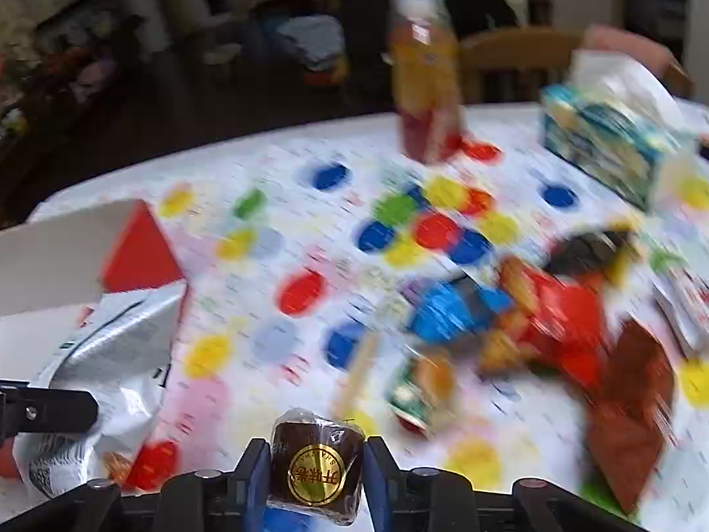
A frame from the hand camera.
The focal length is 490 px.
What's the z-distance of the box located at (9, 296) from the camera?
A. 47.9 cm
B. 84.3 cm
A.
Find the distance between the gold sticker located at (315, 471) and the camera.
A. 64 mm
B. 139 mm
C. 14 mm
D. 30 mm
B.
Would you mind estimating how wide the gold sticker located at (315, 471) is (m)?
0.017 m
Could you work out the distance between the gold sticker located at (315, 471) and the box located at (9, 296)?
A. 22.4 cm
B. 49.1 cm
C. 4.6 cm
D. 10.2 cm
B.
